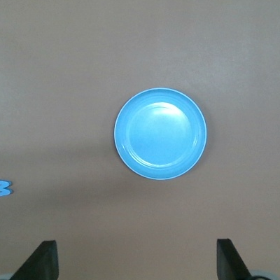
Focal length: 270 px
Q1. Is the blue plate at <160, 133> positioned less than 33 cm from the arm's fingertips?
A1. No.

